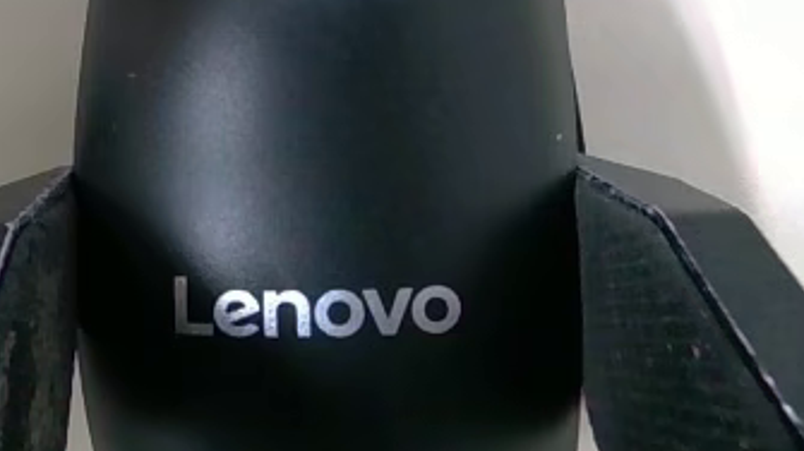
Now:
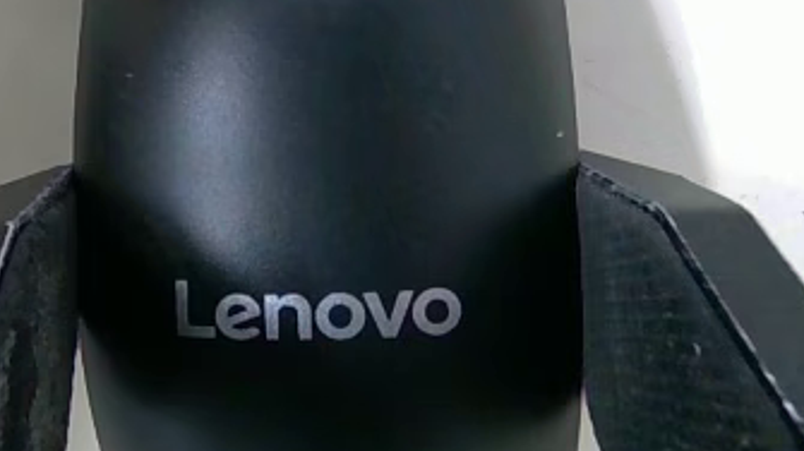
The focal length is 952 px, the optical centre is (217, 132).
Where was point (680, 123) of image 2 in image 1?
hidden
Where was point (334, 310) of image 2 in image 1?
moved
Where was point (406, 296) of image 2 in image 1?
moved
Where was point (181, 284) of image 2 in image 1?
moved
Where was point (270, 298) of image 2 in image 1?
moved
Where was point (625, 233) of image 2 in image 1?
on the gripper
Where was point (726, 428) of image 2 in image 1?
on the gripper
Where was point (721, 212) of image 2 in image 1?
on the gripper
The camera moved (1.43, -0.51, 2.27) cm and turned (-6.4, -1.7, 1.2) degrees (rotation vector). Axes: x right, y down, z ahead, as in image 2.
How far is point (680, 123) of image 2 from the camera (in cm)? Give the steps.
Same point in image 1: hidden, so can't triangulate
Depth by eye: about 11.6 cm
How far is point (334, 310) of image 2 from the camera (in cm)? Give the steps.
Same point in image 1: it moved, so can't triangulate
Depth by eye: about 8.1 cm
